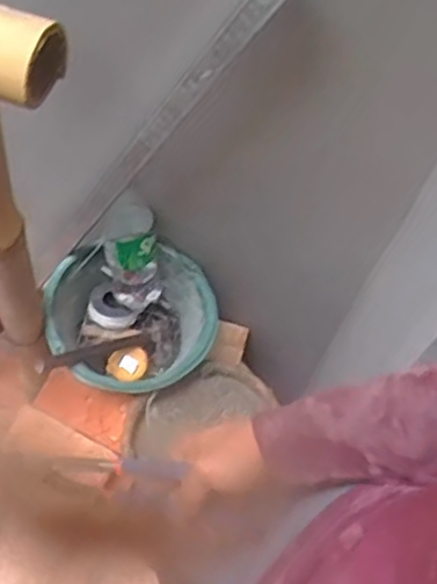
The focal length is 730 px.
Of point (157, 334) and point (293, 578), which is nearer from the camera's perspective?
point (293, 578)

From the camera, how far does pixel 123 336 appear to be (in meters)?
1.212

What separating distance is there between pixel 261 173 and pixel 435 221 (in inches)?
11.62

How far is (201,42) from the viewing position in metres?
0.765

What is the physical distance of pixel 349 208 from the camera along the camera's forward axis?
3.435 feet

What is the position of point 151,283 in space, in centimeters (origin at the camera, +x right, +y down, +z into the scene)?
(-11.6, -1.3, 122.7)

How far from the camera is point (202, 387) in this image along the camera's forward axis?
3.866ft

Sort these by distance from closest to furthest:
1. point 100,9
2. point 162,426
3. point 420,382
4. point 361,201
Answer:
point 420,382, point 100,9, point 361,201, point 162,426

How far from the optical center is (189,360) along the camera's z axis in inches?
45.24

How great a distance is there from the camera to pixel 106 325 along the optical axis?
1.220 m

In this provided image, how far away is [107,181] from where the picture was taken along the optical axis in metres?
0.992

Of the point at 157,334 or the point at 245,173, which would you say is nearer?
the point at 245,173

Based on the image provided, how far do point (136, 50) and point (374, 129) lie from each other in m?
0.299

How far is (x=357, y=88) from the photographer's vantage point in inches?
33.18

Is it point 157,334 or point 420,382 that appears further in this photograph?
point 157,334

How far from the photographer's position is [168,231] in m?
1.158

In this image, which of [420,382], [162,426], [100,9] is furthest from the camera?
[162,426]

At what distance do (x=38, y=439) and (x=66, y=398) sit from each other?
0.084m

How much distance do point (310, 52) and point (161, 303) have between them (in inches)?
22.73

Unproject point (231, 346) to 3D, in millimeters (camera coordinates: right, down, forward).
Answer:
(21, 102, 1364)

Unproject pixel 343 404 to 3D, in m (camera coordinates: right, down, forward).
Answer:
(0.084, 0.077, 0.510)

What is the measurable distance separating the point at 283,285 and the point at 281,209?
17.8 cm

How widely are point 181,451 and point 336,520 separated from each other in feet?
0.438
